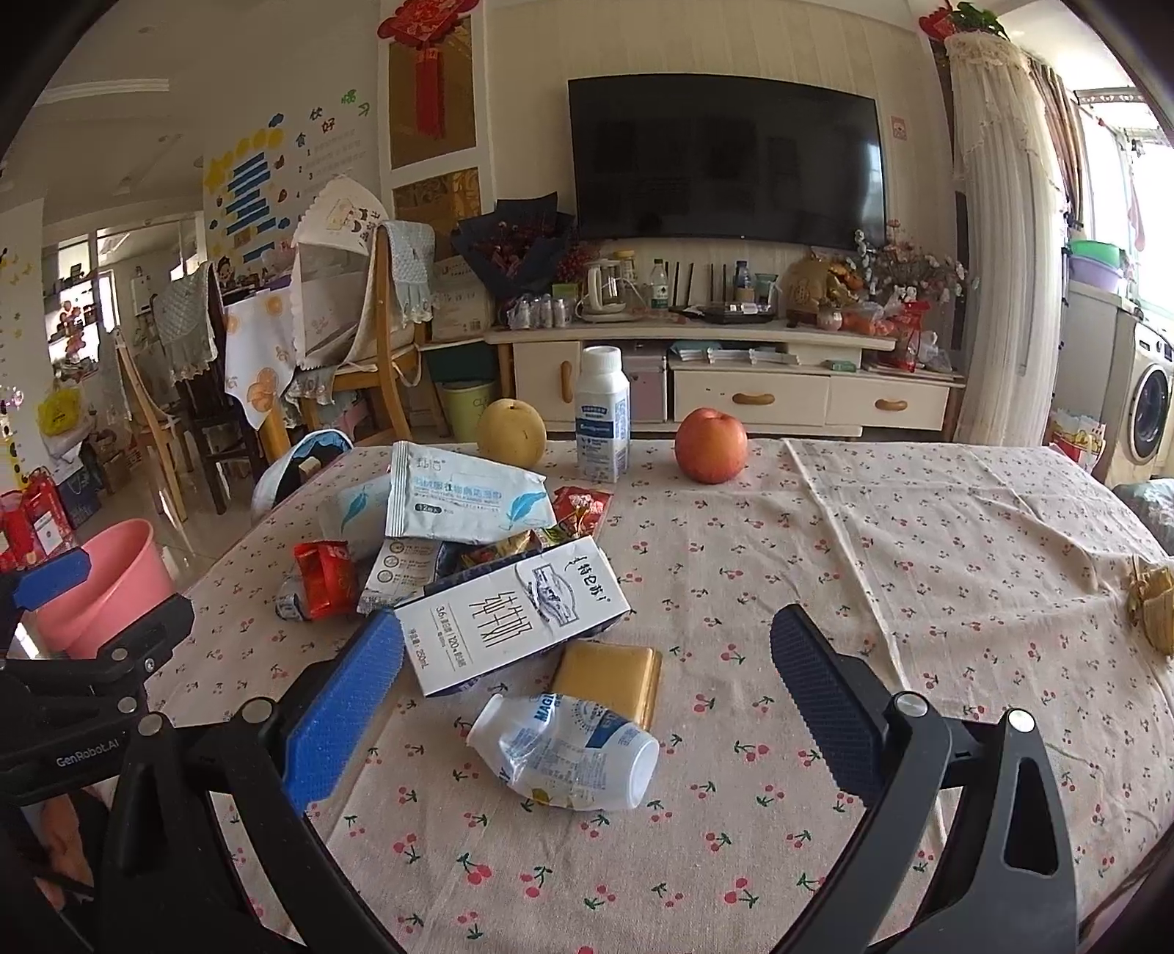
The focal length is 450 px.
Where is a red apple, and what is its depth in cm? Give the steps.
Pixel: (711, 448)
Endpoints: (711, 408), (711, 483)
Size in the image = 483 - 408 = 75 px
Real size: about 7.7 cm
Depth = focal length * real size / size in the image = 450 * 7.7 / 75 = 46.2 cm
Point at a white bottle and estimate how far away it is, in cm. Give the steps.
Pixel: (601, 392)
Endpoints: (575, 415), (630, 413)
Size in the image = sqrt((630 - 575)^2 + (415 - 413)^2) = 55 px
Real size: about 5.4 cm
Depth = focal length * real size / size in the image = 450 * 5.4 / 55 = 44.2 cm
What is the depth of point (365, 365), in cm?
138.7
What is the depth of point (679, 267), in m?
1.570
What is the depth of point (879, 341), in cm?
127.0
